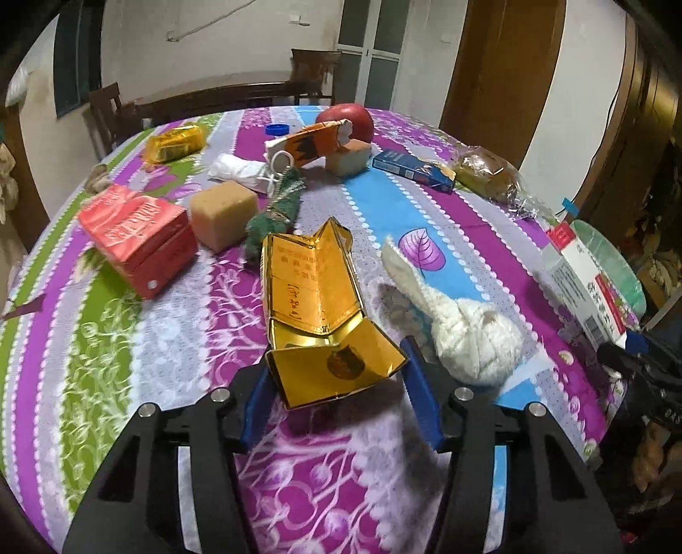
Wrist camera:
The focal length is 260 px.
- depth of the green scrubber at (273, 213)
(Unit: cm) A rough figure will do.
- 17 cm.
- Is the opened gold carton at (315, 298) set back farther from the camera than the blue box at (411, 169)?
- Nope.
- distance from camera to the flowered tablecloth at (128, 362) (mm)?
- 106 mm.
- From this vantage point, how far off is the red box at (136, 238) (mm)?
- 118 mm.
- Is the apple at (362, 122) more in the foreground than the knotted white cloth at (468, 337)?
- Nope.
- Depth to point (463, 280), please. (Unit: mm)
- 178 mm.
